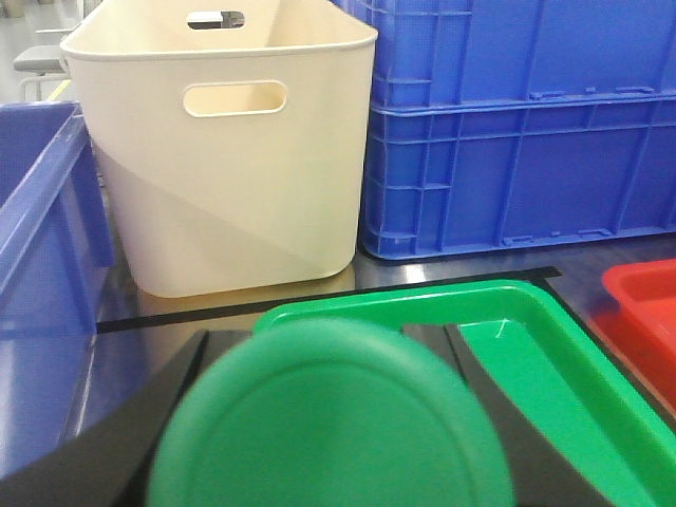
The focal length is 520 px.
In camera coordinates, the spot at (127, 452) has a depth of 0.07 metres.
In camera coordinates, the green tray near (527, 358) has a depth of 0.43 metres.
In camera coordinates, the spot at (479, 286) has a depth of 0.47 metres.
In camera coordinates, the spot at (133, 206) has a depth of 0.44 metres.
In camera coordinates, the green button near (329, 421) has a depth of 0.07 metres.
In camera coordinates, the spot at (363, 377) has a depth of 0.07 metres.
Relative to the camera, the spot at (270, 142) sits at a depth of 0.43 metres.
